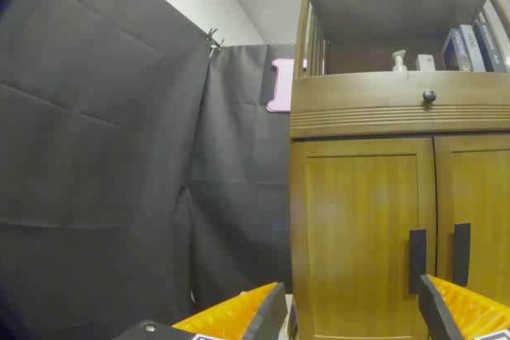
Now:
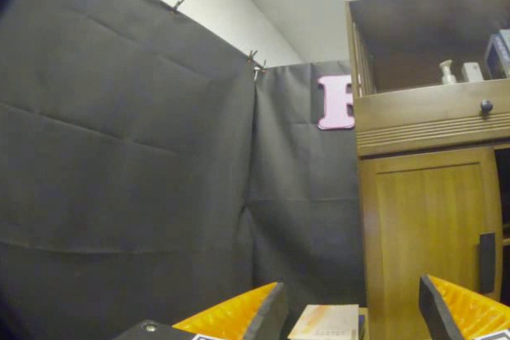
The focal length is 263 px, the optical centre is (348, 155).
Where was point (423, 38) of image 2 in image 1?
[381, 27]
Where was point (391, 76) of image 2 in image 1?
[345, 65]
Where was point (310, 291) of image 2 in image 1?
[246, 279]
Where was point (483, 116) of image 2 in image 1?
[425, 106]
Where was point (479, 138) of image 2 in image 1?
[418, 129]
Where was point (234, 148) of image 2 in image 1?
[179, 126]
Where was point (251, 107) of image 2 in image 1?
[201, 84]
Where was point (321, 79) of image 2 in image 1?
[275, 61]
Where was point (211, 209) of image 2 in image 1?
[151, 187]
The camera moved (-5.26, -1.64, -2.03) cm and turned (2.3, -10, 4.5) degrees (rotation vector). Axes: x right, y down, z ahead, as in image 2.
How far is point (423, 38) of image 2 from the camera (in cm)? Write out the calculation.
Match in image 1: (381, 27)
Lens distortion: too large to triangulate
Depth by eye ≈ 90.8 cm
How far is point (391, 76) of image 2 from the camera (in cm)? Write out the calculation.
Match in image 1: (345, 65)
Lens distortion: too large to triangulate
Depth by eye ≈ 101.0 cm
